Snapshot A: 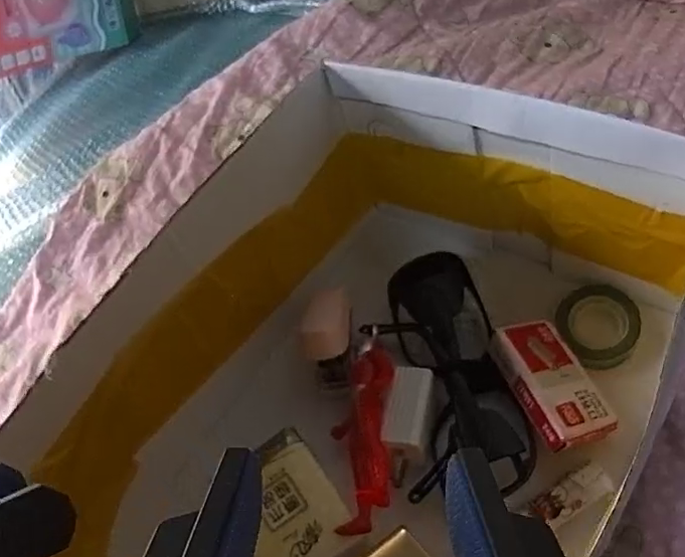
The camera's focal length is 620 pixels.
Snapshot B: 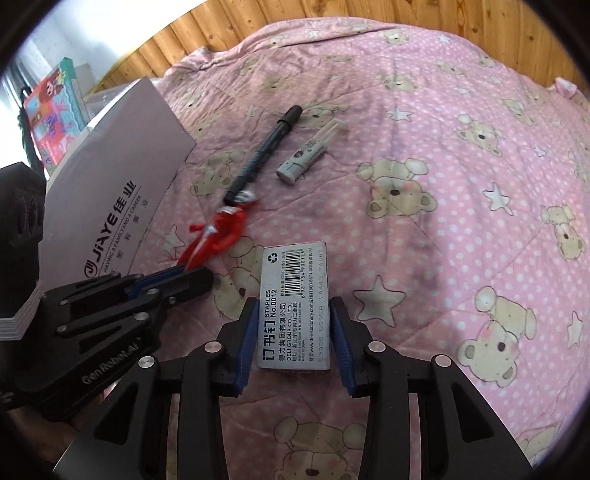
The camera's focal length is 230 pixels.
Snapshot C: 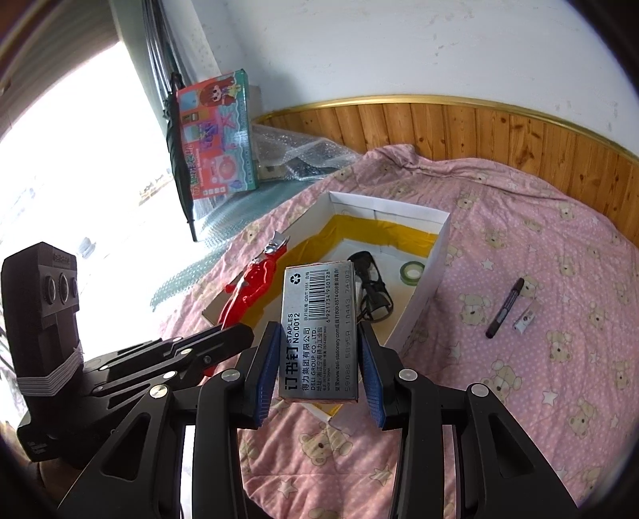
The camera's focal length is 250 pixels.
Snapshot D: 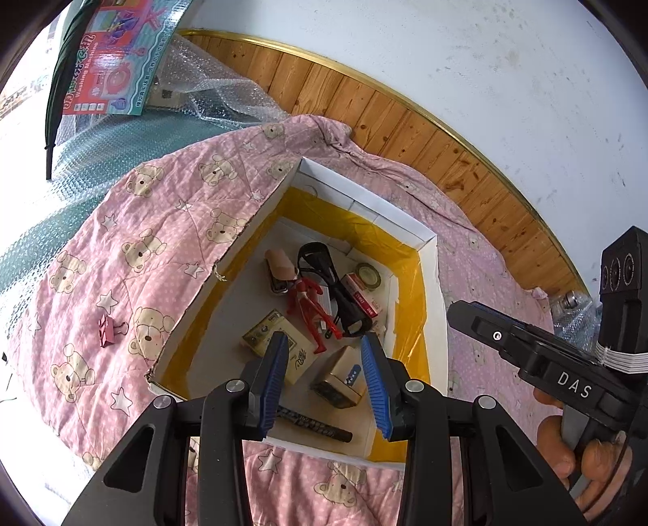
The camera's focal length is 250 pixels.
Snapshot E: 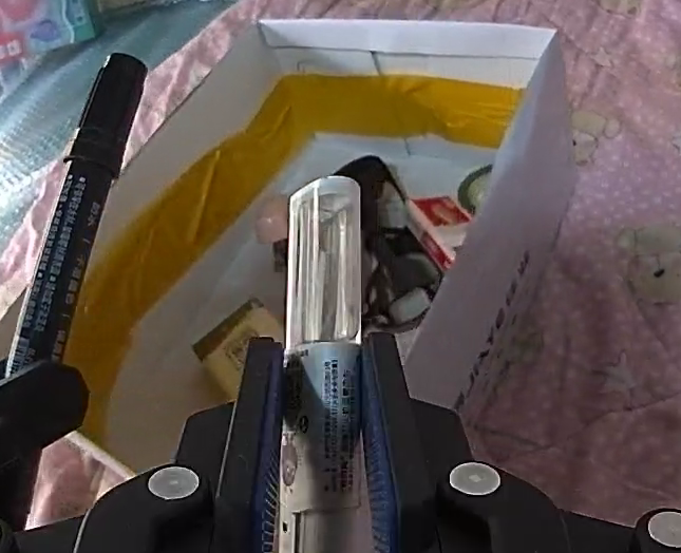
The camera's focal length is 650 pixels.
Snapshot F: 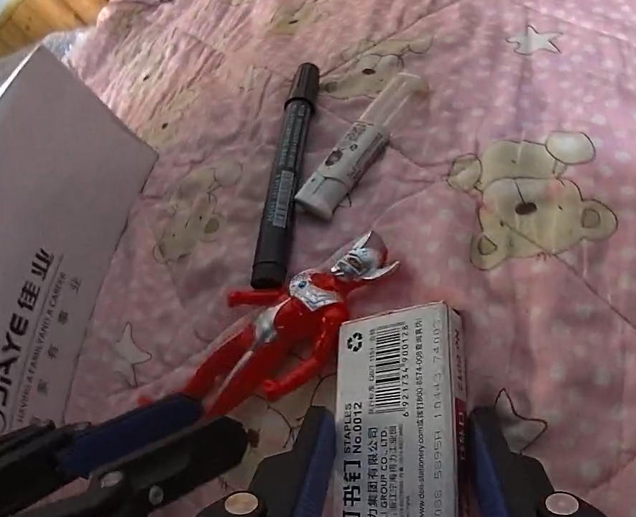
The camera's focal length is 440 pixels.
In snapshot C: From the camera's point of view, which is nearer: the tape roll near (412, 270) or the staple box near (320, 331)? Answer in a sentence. Of the staple box near (320, 331) and the tape roll near (412, 270), the one nearer the lens is the staple box.
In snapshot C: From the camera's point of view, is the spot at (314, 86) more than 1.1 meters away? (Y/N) N
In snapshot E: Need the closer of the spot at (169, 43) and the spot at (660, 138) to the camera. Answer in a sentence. Of the spot at (169, 43) and the spot at (660, 138), the camera is closer to the spot at (660, 138).
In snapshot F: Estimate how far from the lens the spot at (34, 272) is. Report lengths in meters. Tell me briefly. The depth at the spot at (34, 272) is 0.215 meters.
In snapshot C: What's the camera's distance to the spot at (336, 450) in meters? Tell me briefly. The spot at (336, 450) sits 0.239 meters from the camera.
